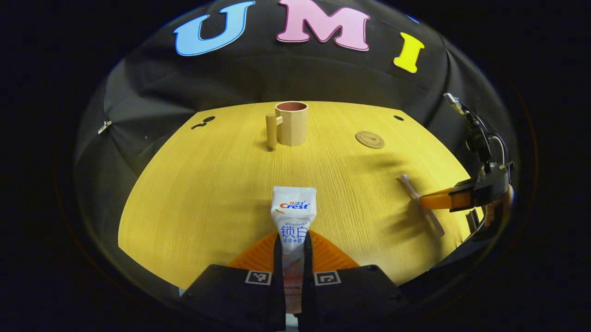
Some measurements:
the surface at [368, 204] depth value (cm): 23.2
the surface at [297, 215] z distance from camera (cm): 13.2
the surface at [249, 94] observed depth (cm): 51.4
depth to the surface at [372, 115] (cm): 51.0
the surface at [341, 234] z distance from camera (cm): 19.4
